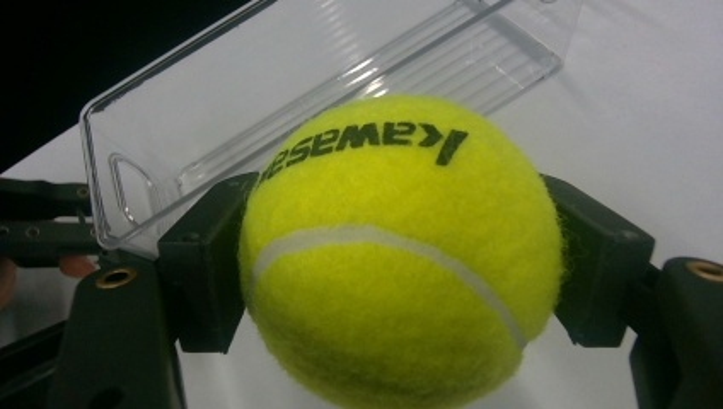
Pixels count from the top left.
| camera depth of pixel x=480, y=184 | 0.063 metres |
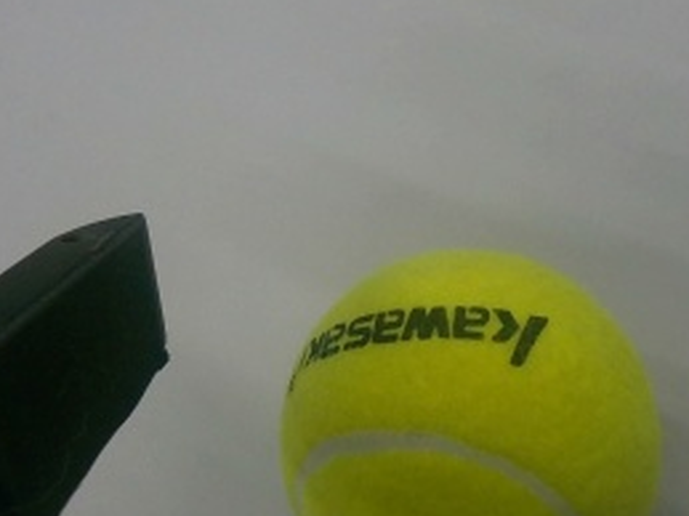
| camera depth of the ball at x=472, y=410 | 0.081 metres |
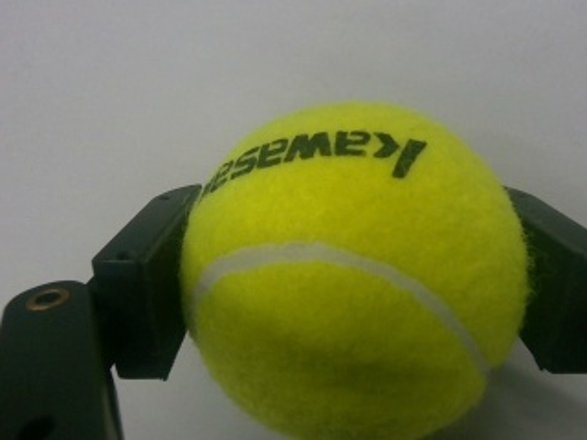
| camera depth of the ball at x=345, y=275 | 0.058 metres |
